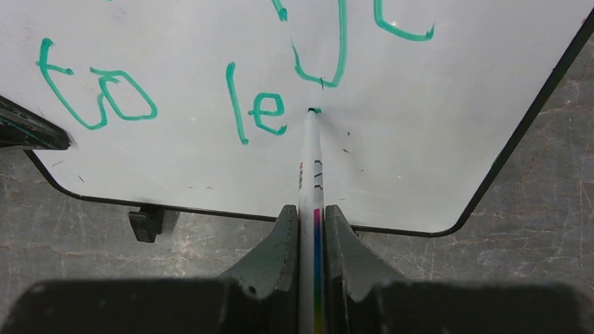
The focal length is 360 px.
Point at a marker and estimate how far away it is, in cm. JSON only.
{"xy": [310, 303], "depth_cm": 9.7}
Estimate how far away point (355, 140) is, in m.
0.20
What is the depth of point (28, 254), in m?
0.29
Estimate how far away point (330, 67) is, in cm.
16.6
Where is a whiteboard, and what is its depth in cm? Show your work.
Pixel: (175, 63)
Edges: (12, 100), (534, 100)
Size in the image = 534 - 12 = 522 px
True size ≈ 27.5 cm
Depth = focal length · true size / size in the image = 360 · 27.5 / 522 = 19.0 cm
